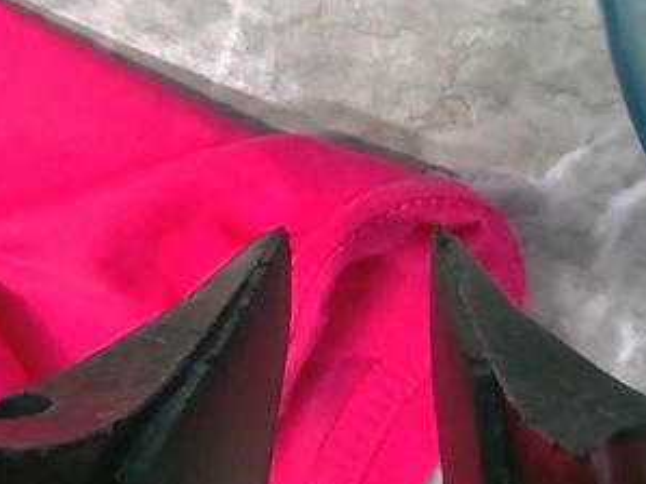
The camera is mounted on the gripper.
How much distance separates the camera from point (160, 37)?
19.5 centimetres.

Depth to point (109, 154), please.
19.5 centimetres.

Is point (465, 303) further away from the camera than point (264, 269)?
No.

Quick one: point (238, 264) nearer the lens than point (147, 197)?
Yes.

